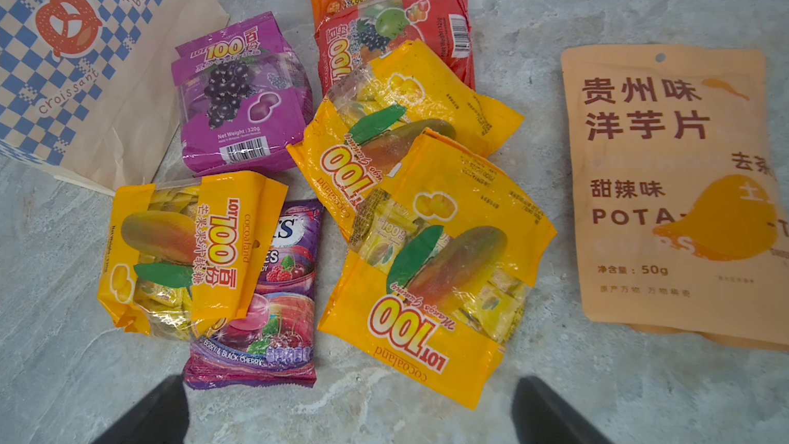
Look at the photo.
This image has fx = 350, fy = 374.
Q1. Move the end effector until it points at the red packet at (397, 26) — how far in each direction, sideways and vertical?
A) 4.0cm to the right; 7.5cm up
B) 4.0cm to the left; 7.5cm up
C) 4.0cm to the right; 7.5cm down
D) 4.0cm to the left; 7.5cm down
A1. A

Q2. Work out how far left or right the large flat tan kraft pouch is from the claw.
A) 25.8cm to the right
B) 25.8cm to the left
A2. A

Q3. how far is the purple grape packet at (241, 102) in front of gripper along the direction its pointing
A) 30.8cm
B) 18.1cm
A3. A

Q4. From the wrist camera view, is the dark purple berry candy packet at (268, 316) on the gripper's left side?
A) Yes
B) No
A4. A

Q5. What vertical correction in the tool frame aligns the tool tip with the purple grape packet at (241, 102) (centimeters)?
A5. 0.8cm up.

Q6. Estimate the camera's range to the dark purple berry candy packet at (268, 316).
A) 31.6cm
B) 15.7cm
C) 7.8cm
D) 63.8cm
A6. A

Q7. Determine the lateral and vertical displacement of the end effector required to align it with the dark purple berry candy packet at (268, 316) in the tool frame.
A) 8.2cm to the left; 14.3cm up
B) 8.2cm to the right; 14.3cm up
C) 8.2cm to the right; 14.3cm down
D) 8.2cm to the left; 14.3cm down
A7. D

